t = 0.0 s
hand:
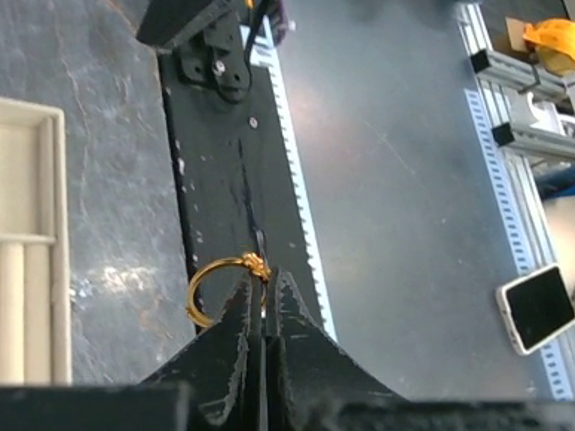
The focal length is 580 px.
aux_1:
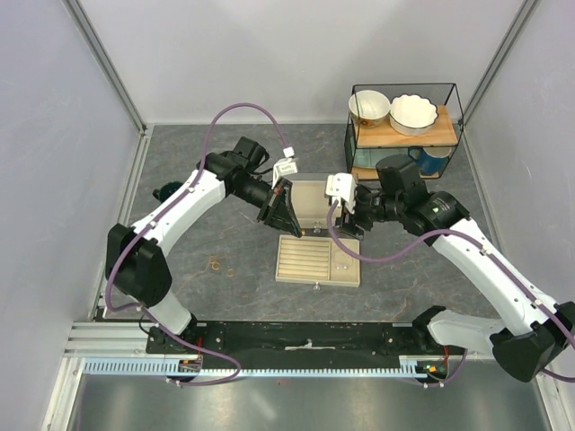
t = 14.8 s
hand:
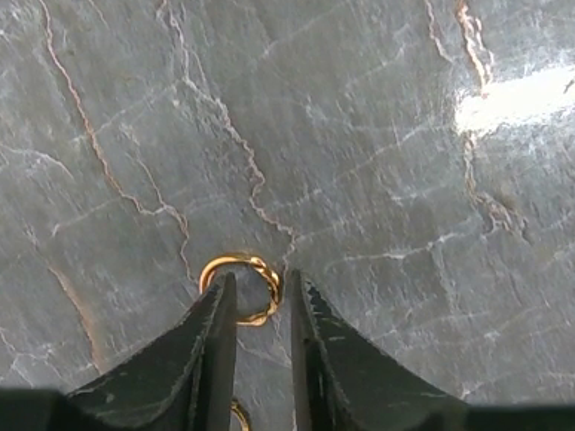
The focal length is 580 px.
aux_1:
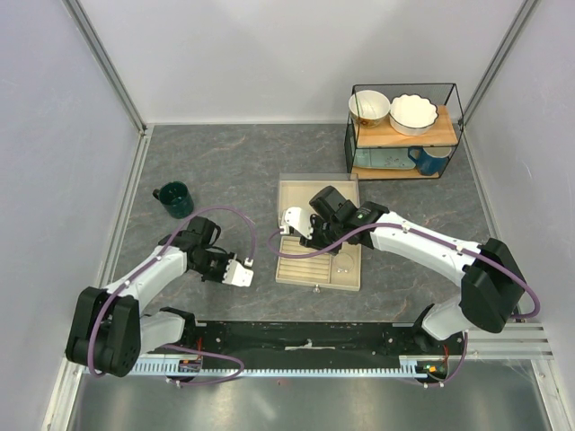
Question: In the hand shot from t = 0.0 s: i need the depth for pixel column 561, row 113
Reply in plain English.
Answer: 97.0 centimetres.

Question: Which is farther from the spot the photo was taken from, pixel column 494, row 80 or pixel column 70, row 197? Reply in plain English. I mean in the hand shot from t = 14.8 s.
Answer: Pixel column 70, row 197, I'd say.

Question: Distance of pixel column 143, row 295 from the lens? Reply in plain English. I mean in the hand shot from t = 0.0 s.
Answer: Pixel column 143, row 295 sits about 39.2 centimetres away.

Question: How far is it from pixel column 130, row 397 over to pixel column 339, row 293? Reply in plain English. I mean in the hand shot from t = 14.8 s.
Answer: Estimated: 8.3 centimetres.

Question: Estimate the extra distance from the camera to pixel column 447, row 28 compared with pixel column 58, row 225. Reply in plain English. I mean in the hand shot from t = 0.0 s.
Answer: I'd say 47.3 centimetres.

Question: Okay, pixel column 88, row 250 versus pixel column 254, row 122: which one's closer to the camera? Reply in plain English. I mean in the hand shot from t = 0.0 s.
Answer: That would be pixel column 88, row 250.

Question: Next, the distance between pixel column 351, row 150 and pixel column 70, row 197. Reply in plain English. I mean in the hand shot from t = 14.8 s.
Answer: Roughly 7.6 centimetres.

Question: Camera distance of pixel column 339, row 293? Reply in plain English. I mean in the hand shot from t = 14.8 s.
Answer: The camera is 15.1 centimetres from pixel column 339, row 293.

